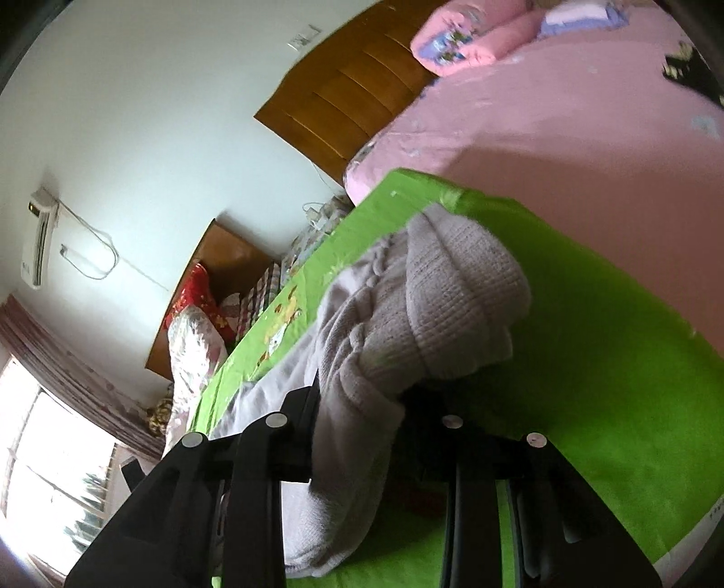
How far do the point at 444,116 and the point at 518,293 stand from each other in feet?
3.021

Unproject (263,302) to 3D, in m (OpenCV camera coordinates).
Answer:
(-0.498, 0.011, 1.337)

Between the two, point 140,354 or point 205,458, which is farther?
point 140,354

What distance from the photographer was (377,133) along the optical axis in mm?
1201

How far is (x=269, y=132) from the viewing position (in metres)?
1.268

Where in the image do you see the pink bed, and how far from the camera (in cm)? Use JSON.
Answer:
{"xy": [566, 127], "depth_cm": 33.6}

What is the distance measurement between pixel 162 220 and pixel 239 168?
0.606 meters

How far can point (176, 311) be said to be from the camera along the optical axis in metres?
1.516

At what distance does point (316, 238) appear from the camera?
4.306ft

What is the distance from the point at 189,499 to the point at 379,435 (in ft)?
0.182

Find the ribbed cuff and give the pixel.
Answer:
(457,294)

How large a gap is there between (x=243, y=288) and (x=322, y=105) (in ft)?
3.919

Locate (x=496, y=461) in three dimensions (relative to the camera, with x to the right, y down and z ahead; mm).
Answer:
(37, 45, 62)

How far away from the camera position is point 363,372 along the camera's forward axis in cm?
7.8

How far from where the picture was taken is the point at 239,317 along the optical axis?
1529 mm

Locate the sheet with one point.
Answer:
(611,362)

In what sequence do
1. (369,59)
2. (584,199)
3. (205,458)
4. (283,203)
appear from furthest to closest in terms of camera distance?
(283,203), (369,59), (584,199), (205,458)

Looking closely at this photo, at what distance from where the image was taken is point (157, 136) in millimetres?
1084

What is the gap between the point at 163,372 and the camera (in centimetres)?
190.1

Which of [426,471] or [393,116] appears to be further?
[393,116]
